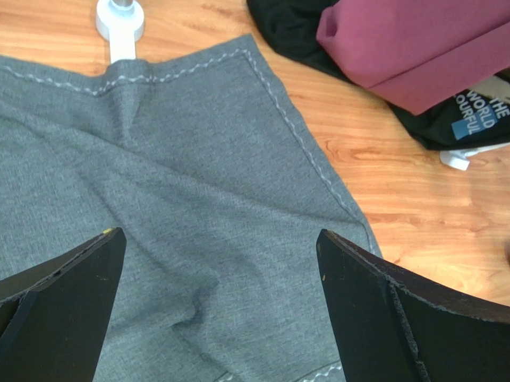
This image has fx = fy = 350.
(1) Estimate how much forward motion is left before the fingertips draw level with the grey cloth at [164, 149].
A: 0.11 m
B: 0.23 m
Solution: B
(2) Lateral offset, tool tip to the grey cloth?
A: left: 0.07 m
B: right: 0.07 m
Solution: A
